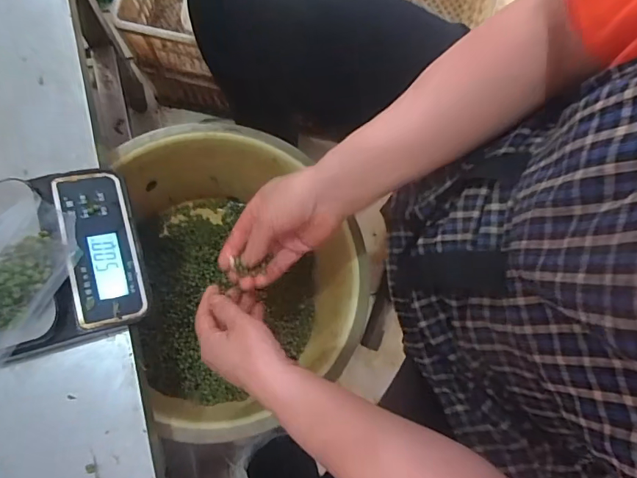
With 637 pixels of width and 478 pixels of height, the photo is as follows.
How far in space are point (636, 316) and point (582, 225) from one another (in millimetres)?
64

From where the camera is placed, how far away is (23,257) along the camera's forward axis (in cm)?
34.7

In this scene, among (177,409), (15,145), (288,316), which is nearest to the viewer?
(15,145)

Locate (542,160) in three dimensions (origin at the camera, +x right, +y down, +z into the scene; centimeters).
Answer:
(14.7, -5.1, 32.3)

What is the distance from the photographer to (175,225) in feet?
2.215

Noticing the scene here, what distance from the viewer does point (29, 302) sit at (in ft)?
1.144

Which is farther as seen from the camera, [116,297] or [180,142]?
[180,142]

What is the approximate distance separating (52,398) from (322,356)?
0.299 meters

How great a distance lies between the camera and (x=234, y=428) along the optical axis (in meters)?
0.489

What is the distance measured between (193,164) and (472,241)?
39.1cm

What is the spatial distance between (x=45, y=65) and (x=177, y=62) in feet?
1.230

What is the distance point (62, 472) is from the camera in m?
0.386

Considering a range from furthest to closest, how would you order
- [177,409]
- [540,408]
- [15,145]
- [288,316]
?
1. [288,316]
2. [177,409]
3. [15,145]
4. [540,408]

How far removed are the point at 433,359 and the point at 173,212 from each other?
43.6 cm

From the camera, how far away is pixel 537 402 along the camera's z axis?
1.218 ft

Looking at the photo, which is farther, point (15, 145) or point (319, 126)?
point (319, 126)

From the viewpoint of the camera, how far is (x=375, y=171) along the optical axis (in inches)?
15.83

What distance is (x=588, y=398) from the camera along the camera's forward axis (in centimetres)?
27.9

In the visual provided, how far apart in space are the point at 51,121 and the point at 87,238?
0.488ft

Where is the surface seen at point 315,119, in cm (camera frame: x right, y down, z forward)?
(-0.6, -14.8, 58.7)

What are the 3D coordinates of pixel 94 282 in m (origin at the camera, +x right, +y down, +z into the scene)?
(-0.203, 0.039, 0.400)

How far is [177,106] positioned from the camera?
39.25 inches

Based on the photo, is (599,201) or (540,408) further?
(540,408)
